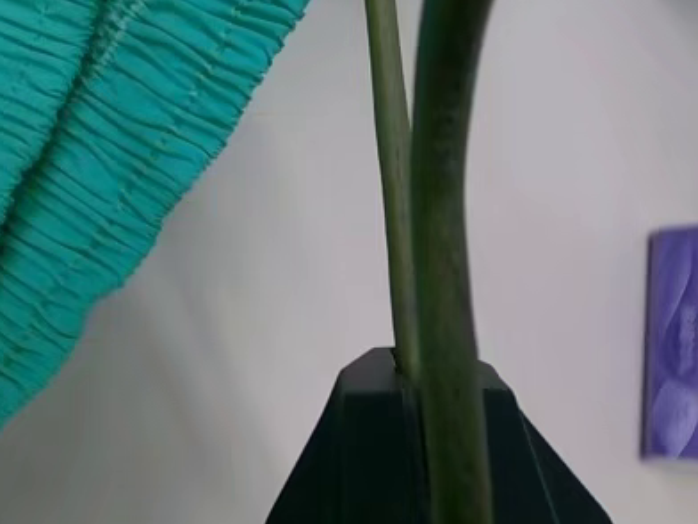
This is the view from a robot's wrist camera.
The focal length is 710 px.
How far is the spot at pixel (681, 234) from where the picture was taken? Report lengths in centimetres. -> Depth: 35.4 centimetres.
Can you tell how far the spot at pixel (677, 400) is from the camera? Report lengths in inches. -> Somewhere near 13.0 inches.
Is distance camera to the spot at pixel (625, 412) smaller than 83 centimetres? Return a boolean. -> True
